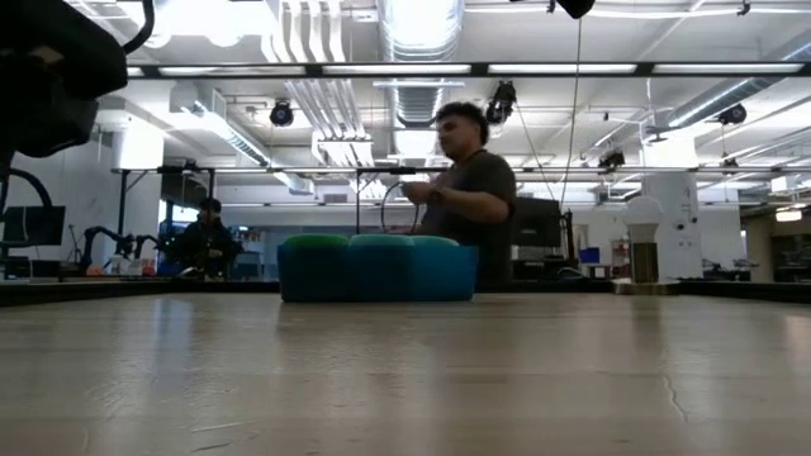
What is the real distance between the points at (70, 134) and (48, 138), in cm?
1.4
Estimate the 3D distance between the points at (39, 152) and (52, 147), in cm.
0.9
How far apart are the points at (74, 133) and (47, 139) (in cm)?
1.8
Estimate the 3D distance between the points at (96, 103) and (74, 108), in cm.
2.2
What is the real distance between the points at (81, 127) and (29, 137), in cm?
3.5
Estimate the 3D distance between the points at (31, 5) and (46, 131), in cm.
12.3
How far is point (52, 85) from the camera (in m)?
0.206
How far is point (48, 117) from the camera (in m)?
0.206
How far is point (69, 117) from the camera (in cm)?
25.0
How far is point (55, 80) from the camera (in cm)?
21.1
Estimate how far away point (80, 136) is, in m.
0.267
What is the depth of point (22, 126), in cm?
19.9
